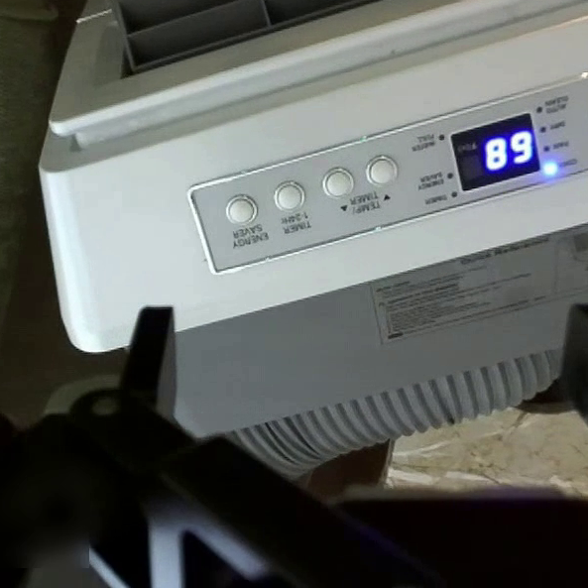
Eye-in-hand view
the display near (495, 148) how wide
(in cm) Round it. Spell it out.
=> Four centimetres.
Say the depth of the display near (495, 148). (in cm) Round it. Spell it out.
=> Thirty-seven centimetres.
